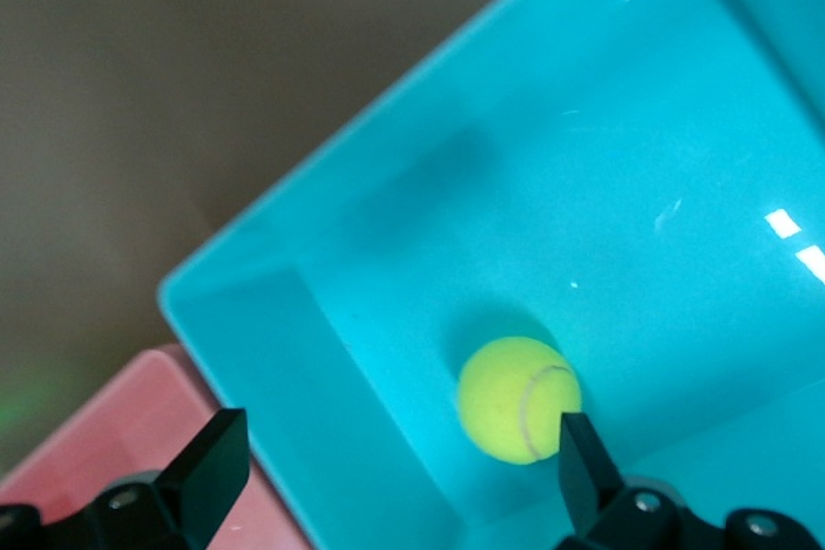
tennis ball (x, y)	519,399
